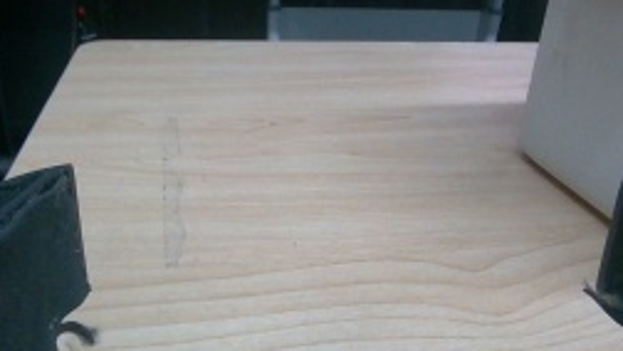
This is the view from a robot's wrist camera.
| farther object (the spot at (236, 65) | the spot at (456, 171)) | spot at (236, 65) |
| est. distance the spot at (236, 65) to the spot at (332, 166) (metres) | 0.191 |
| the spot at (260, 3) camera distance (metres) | 1.358 |
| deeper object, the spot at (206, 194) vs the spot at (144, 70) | spot at (144, 70) |
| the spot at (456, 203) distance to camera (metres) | 0.268 |
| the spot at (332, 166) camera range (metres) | 0.295 |
